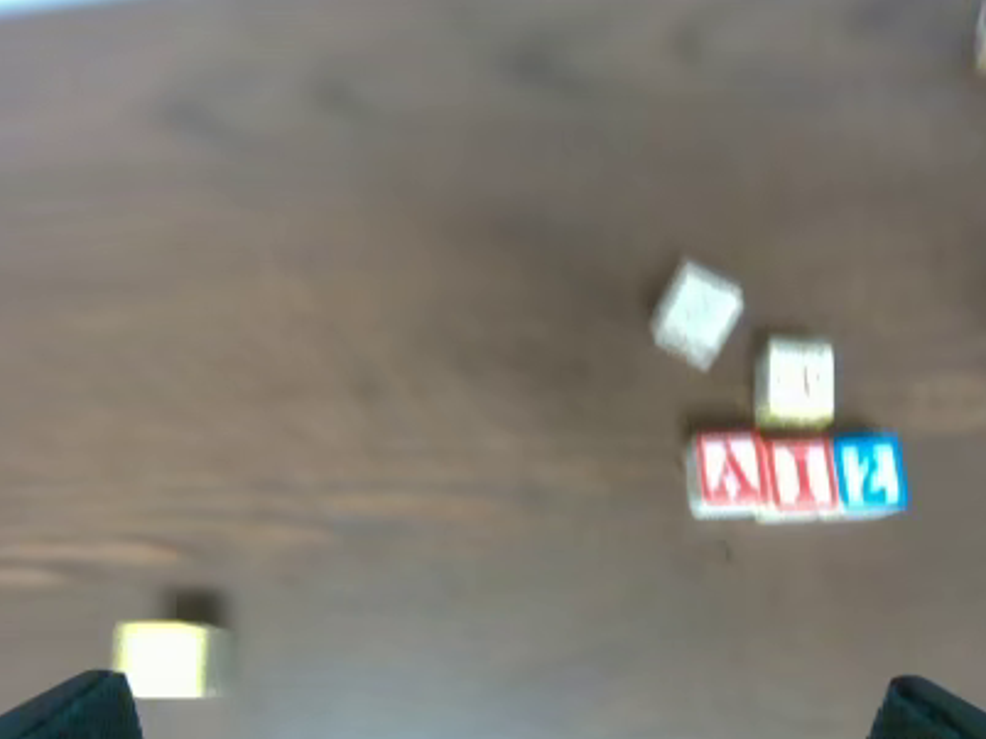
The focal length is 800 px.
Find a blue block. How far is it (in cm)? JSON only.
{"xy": [869, 457], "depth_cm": 35.4}
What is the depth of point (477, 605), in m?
0.374
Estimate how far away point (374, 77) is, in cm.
45.0
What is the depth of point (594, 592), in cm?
37.4
